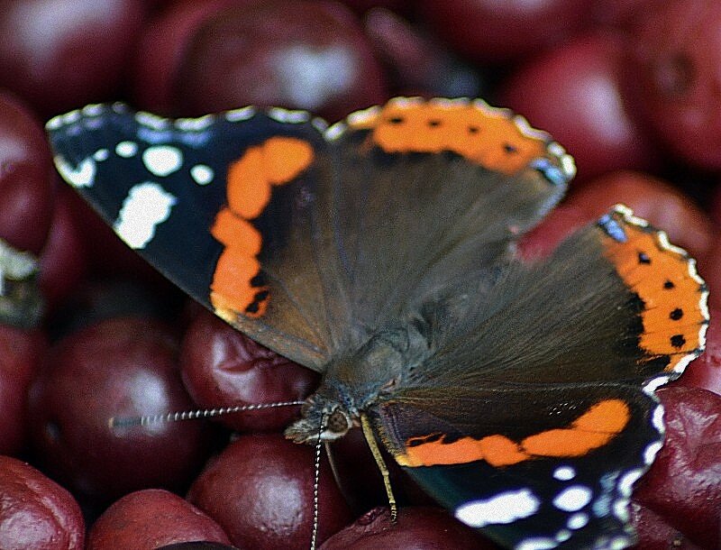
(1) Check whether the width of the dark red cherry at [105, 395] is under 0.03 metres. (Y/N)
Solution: Y
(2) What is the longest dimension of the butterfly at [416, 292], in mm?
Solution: about 54 millimetres
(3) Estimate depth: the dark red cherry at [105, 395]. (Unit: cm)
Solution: about 11.9 centimetres
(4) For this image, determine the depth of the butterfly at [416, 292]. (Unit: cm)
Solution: about 12.2 centimetres
